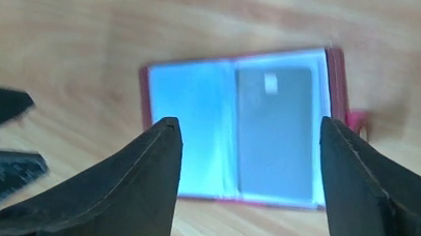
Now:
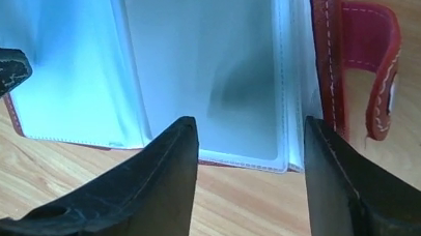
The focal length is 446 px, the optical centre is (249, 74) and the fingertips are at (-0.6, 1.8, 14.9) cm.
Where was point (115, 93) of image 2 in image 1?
[224, 163]
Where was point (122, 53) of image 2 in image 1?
[232, 141]
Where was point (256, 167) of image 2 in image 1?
[297, 208]
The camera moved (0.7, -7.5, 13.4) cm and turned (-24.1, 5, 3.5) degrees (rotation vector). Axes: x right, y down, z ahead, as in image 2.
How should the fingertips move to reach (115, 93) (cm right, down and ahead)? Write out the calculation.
Match in image 1: (224, 163)
Lens distortion: small
With the camera's turn undone = (224, 163) rotated by (24.1, -5, -3.5) degrees = (184, -25)
Parallax in y = -25 - 93 = -118 px
Pixels from centre = -25 - 74 = -99 px
Depth = (focal length * move down - pixels from centre * move ahead) / parallax = (446 * (-7.5) - (-99) * 13.4) / (-118) = (-3345 - (-1326.6)) / (-118) = -2018.4 / (-118) = 17.1 cm
Right of the camera = (x - centre x) * depth / focal length = (115 - 249) * 17.1 / 446 = -5.1 cm
Down from the camera = (y - centre y) * depth / focal length = (93 - 74) * 17.1 / 446 = 0.7 cm
From the fingertips = (right, down, depth) - fingertips = (-5.1, 0.7, 17.1) - (-0.6, 1.8, 14.9) = (-4.5, -1.1, 2.2) cm
Would closing now pinch that exact spot? no
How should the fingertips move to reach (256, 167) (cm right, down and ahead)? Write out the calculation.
Match in image 1: (297, 208)
Lens distortion: small
With the camera's turn undone = (297, 208) rotated by (24.1, -5, -3.5) degrees = (259, 14)
Parallax in y = 14 - 167 = -153 px
Pixels from centre = 14 - 74 = -60 px
Depth = (focal length * move down - pixels from centre * move ahead) / parallax = (446 * (-7.5) - (-60) * 13.4) / (-153) = (-3345 - (-804)) / (-153) = -2541 / (-153) = 16.6 cm
Right of the camera = (x - centre x) * depth / focal length = (256 - 249) * 16.6 / 446 = 0.3 cm
Down from the camera = (y - centre y) * depth / focal length = (167 - 74) * 16.6 / 446 = 3.5 cm
From the fingertips = (right, down, depth) - fingertips = (0.3, 3.5, 16.6) - (-0.6, 1.8, 14.9) = (0.9, 1.7, 1.7) cm
Would closing now pinch that exact spot? no
